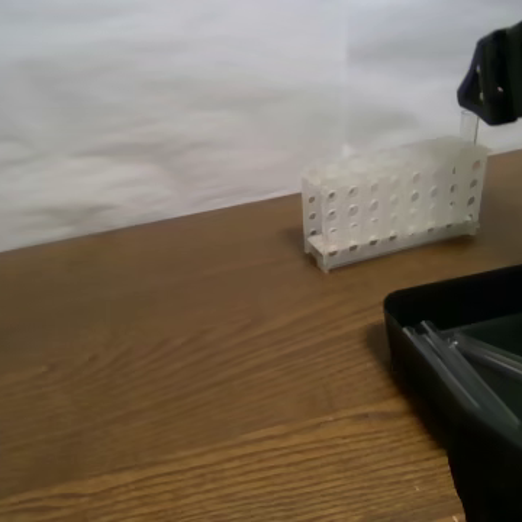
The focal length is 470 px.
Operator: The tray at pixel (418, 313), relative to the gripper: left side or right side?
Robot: right
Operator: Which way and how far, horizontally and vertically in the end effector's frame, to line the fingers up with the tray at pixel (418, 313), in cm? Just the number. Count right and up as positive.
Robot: [13.9, -12.3]
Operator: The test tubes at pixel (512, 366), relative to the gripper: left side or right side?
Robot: right
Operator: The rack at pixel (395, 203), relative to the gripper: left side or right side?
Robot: right
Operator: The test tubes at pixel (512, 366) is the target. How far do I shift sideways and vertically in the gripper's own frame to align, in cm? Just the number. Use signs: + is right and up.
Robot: [19.6, -13.9]
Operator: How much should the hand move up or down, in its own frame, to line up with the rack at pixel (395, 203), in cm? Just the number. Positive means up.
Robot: -8.2
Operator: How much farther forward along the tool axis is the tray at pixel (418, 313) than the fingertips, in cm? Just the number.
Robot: 24.4
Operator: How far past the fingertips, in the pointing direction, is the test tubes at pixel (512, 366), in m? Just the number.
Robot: 0.205
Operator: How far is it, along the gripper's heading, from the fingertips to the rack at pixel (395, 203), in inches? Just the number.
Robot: 15.0
